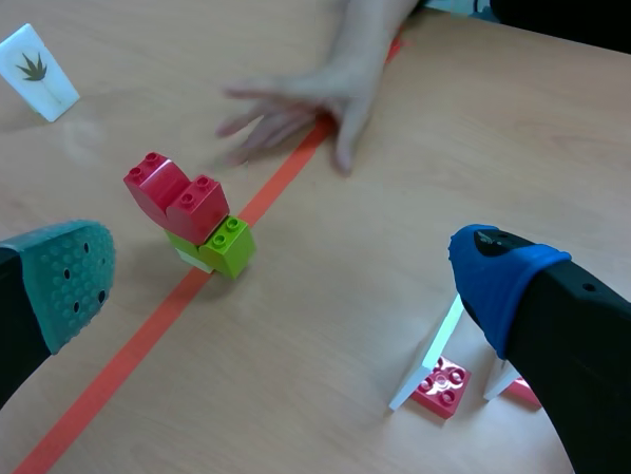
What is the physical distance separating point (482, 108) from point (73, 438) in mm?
488

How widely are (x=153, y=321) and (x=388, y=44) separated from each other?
35.7 centimetres

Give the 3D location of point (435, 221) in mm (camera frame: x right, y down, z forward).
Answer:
(110, -15, 379)

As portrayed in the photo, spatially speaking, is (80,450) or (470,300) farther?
(80,450)

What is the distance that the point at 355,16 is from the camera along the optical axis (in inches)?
16.70

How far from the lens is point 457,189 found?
0.397 m

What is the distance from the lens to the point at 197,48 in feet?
1.785

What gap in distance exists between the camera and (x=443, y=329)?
0.202m

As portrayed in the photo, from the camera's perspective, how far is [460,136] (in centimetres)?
43.5

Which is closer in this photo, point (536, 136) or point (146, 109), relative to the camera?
point (536, 136)

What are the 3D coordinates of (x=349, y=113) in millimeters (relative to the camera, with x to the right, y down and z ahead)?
(34, -122, 407)

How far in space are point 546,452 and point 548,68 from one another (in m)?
0.429

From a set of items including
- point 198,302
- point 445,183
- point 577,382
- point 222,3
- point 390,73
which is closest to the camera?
point 577,382

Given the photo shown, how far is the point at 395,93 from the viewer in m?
0.476

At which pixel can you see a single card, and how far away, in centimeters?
(33, 70), 43.6 centimeters

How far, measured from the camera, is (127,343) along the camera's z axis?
1.077ft

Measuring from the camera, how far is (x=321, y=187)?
0.405 meters

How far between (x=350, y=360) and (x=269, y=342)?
6.4cm
